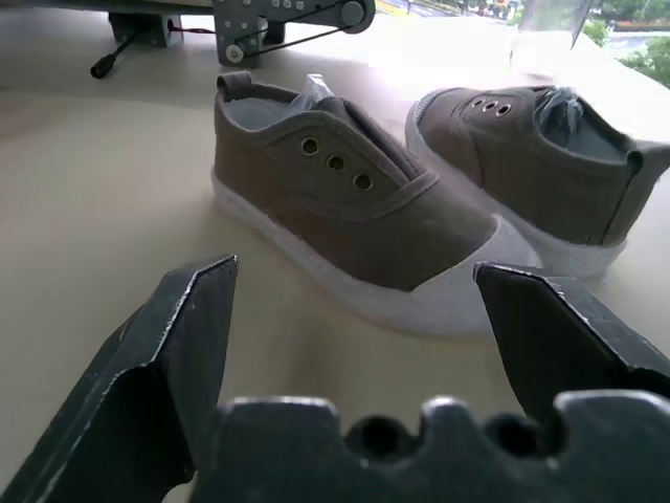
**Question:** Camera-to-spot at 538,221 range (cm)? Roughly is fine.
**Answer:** about 20 cm

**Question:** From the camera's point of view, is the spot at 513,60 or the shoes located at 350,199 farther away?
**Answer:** the spot at 513,60

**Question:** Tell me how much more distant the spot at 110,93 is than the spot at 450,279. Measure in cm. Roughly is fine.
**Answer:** about 14 cm

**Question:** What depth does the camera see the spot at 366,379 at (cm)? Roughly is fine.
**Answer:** about 14 cm

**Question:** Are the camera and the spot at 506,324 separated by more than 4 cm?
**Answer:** yes

